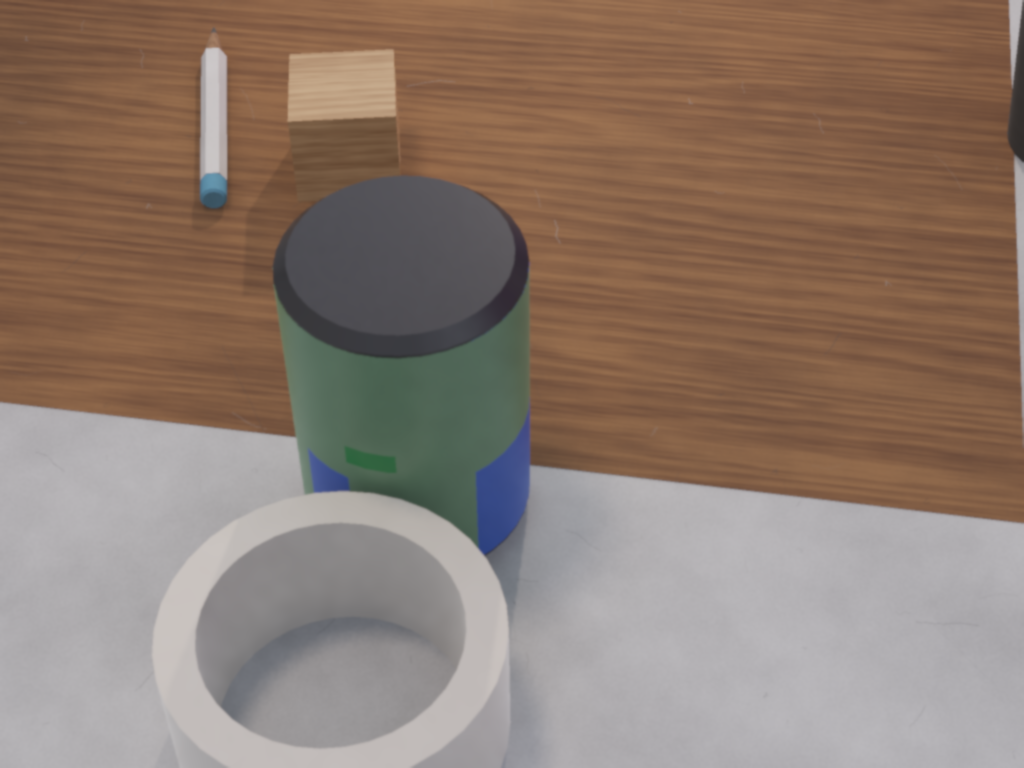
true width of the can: 0.07 metres
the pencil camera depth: 0.72 metres
